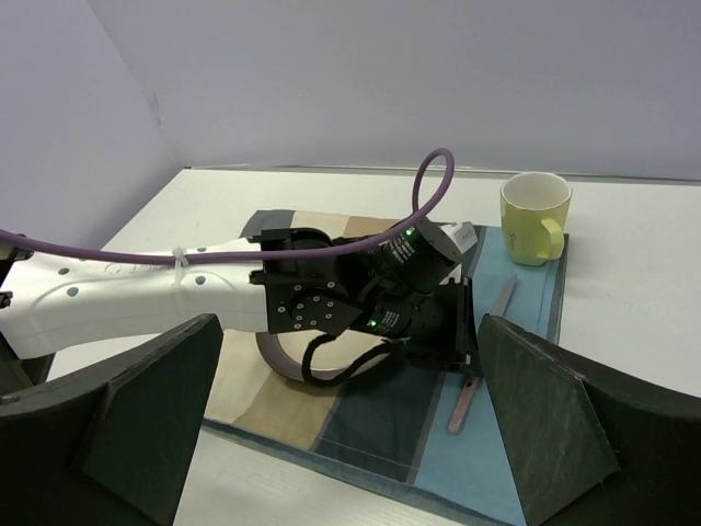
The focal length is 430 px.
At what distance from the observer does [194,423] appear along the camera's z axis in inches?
4.94

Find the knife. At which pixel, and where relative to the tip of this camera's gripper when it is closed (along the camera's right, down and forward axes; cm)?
[503,299], offset (20.5, 2.9, 41.5)

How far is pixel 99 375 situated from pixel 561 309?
553mm

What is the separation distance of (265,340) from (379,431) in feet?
0.65

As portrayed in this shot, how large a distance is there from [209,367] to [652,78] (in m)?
0.71

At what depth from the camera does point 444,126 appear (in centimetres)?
77.1

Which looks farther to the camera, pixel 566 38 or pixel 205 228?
pixel 205 228

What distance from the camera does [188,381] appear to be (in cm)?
12.1

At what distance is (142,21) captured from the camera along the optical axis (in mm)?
842

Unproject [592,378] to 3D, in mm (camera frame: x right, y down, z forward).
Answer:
(49, 23, 85)

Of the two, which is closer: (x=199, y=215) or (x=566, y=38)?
(x=566, y=38)

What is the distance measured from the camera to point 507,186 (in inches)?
22.13

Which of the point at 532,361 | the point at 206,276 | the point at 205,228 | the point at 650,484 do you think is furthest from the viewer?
the point at 205,228

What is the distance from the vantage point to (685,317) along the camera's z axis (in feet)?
1.62

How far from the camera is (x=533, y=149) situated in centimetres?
73.7

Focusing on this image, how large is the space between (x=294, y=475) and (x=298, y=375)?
0.372 ft

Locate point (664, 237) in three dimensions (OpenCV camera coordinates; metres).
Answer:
(0.434, -0.033, 0.583)

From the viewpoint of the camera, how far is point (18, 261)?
315 millimetres
